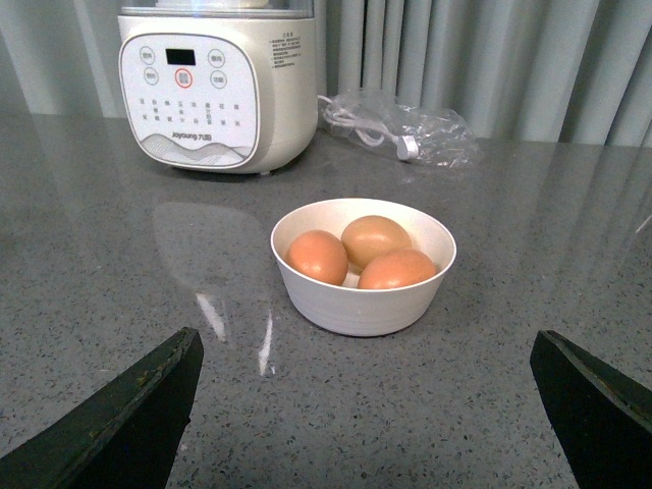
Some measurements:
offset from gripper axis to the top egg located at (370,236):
2.1 cm to the right, 6.3 cm down
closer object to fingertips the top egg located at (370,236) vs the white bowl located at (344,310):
the white bowl
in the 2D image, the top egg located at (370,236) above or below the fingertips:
above
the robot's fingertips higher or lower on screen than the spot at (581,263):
lower
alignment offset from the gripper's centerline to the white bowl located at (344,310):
0.2 cm to the right, 7.4 cm down
